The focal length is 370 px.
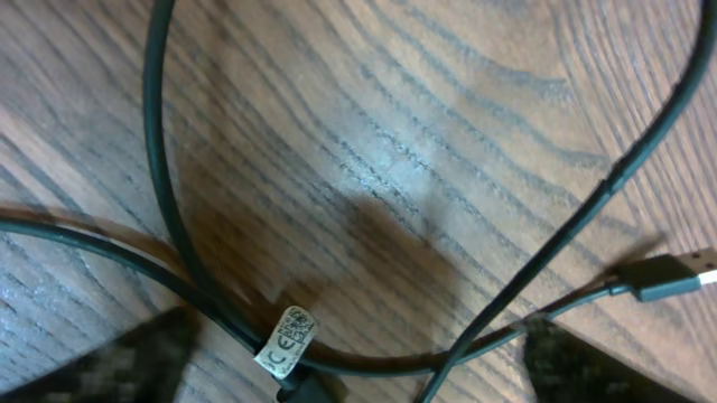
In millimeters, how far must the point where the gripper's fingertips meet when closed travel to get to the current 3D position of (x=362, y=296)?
16

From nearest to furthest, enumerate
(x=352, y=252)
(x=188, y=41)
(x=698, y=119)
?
(x=188, y=41), (x=352, y=252), (x=698, y=119)

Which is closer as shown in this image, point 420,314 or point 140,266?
point 140,266

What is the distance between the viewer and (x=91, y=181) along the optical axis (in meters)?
0.09

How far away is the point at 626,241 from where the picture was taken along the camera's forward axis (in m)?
0.14

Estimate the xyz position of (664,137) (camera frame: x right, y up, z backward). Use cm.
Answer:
(11.1, 2.4, -13.1)

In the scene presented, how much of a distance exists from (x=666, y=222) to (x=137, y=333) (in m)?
0.18

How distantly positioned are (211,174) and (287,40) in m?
0.04

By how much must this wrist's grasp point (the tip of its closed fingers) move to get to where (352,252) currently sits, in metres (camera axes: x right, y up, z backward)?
(-0.001, 0.019, -0.012)

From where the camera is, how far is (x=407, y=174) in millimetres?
107

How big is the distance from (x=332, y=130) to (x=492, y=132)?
5.0cm

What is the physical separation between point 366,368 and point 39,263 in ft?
0.30

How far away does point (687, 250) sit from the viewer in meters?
0.14

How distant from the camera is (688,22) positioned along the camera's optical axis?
0.12 meters

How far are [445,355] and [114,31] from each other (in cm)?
13.0

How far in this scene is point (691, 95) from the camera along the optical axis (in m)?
0.13

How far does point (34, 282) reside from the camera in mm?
87

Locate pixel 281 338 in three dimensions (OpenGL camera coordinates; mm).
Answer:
(-21, -36, -96)

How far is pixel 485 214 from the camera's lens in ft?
0.38

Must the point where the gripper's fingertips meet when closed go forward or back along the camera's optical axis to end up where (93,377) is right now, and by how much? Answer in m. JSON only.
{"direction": "back", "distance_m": 0.033}

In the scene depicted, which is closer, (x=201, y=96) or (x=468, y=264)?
(x=201, y=96)

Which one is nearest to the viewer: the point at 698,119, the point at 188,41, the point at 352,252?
the point at 188,41

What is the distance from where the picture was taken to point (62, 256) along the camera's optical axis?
0.287 feet

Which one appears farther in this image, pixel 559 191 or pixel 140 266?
pixel 559 191

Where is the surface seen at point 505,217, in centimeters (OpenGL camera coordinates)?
(4.8, -0.5, -11.9)

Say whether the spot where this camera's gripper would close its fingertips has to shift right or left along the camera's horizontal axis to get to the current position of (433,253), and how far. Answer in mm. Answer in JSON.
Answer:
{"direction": "right", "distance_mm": 24}
